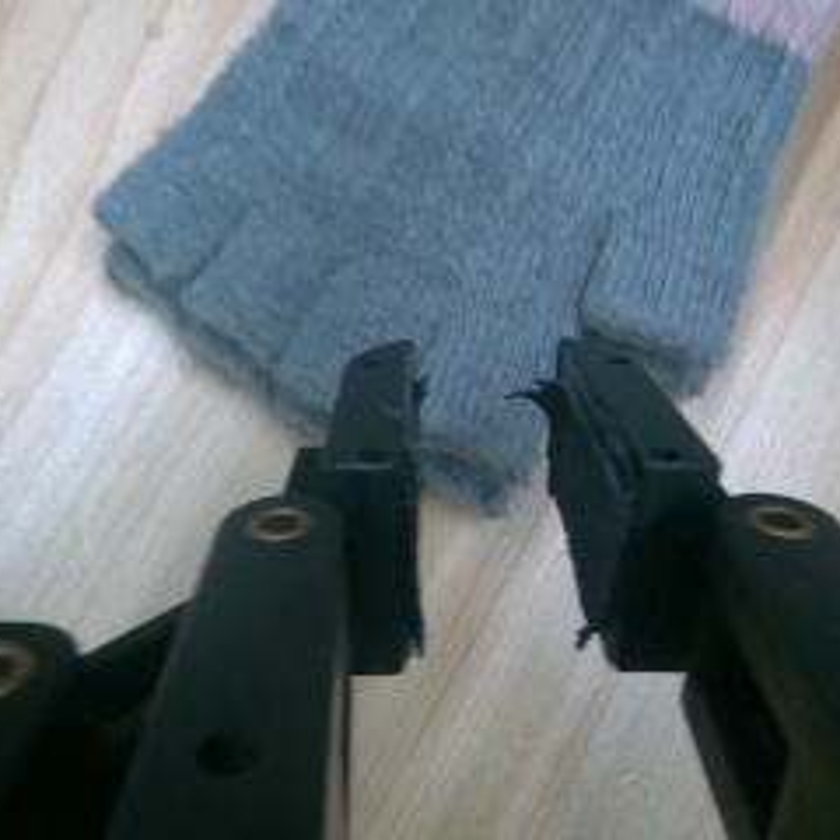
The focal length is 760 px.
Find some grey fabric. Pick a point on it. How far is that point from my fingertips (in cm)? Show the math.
Where the fingertips would meet: pixel (467, 387), depth ≈ 10.8 cm
Grey fabric: pixel (456, 173), depth ≈ 15.5 cm
Forward = object depth - fingertip depth = 15.5 - 10.8 = 4.7 cm
Right of the fingertips ≈ 0.0 cm
Down from the fingertips ≈ -4.6 cm
Total distance = √(forward² + right² + down²) = √(4.7² + 0.0² + (-4.6)²) = 6.6 cm
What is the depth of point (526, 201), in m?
0.154
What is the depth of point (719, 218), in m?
0.155
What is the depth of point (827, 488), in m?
0.153
